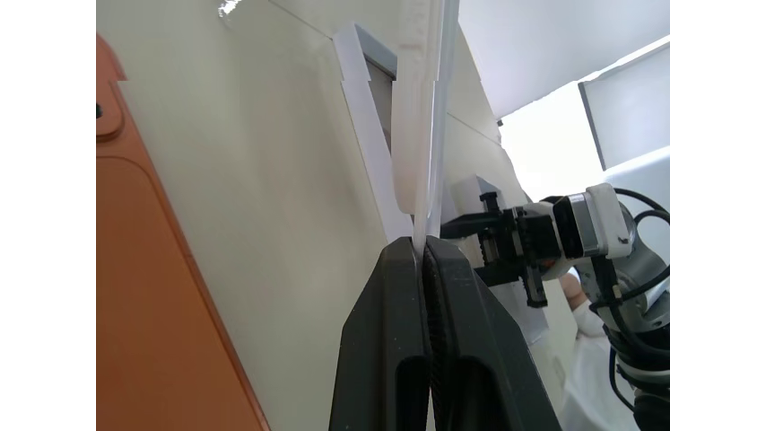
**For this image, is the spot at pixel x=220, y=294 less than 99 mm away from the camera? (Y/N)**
N.

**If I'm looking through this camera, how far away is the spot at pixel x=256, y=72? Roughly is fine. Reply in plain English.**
I'd say 199 mm.

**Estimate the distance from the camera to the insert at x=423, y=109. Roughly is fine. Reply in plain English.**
Approximately 89 mm.

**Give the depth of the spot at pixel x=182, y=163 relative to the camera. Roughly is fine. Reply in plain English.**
143 mm, roughly.

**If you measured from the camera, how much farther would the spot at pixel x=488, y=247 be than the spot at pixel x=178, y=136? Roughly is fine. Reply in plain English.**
I'd say 149 mm.

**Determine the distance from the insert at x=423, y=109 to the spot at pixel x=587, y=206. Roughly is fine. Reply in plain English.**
My estimate is 230 mm.

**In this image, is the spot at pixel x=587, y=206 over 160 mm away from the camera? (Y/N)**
Y.

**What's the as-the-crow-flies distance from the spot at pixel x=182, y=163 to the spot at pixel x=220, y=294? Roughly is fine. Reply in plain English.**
Close to 56 mm.

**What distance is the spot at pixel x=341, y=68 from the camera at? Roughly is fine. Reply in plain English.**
About 278 mm from the camera.

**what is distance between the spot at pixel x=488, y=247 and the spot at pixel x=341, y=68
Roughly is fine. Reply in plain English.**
My estimate is 188 mm.

